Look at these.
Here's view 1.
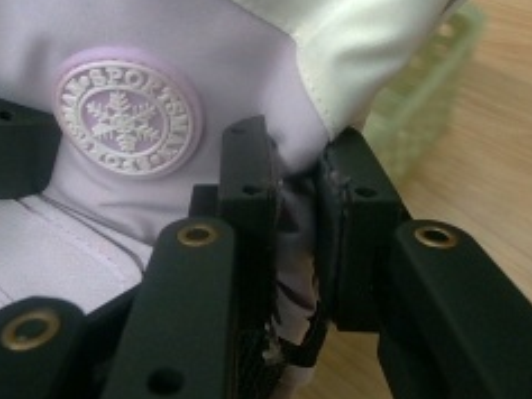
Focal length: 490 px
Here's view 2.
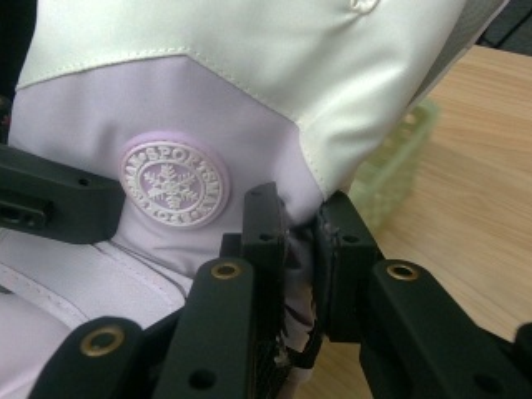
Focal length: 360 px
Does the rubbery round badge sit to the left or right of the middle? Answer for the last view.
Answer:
left
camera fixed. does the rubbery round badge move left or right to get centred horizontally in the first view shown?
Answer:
right
